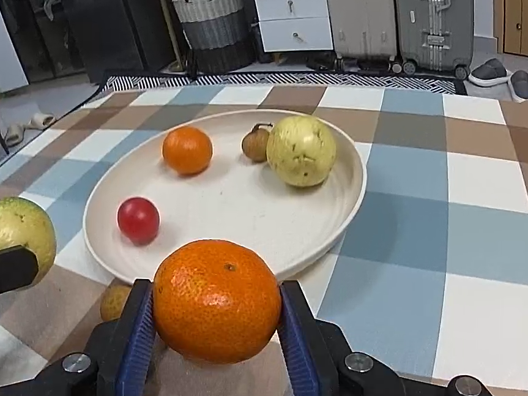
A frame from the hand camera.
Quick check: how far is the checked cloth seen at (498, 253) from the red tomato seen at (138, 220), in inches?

9.4 inches

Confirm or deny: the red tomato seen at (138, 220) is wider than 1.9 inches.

nope

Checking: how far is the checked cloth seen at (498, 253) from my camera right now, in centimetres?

18.0 centimetres

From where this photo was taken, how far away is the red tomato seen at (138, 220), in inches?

9.9 inches

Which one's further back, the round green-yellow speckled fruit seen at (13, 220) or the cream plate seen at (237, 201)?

the cream plate

